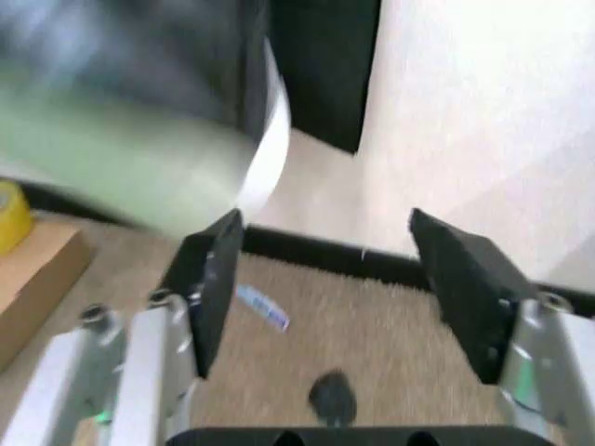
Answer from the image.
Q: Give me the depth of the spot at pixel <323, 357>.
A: About 17.1 inches.
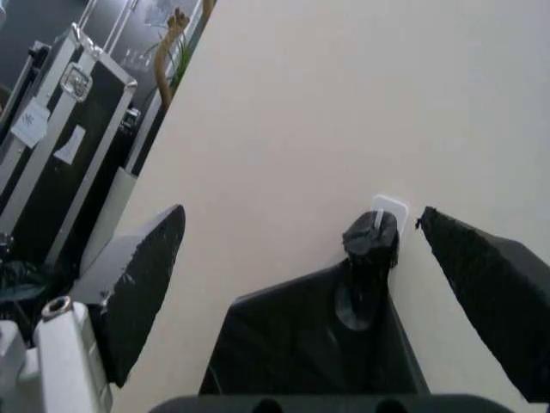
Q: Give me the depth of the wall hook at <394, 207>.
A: About 15.1 inches.
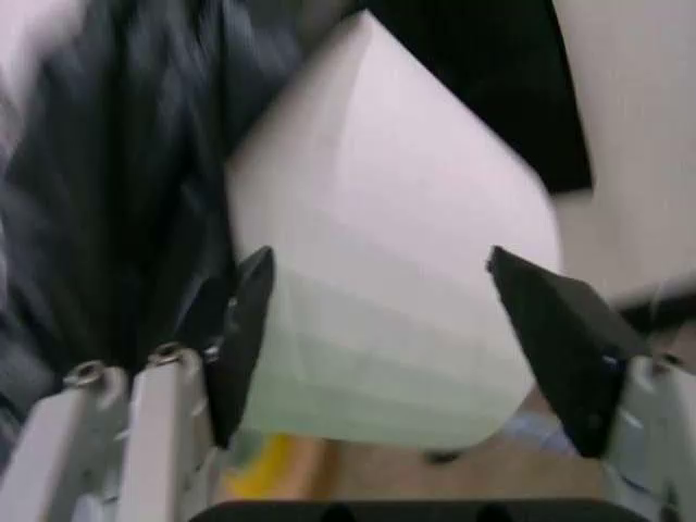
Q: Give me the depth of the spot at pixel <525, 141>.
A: About 13.3 inches.
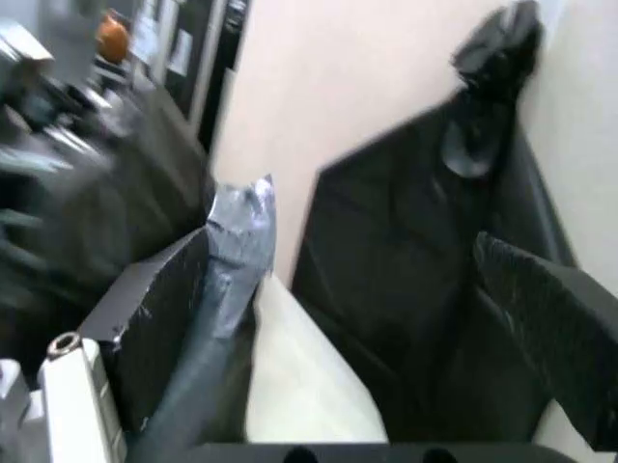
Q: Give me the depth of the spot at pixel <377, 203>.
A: About 14.6 inches.
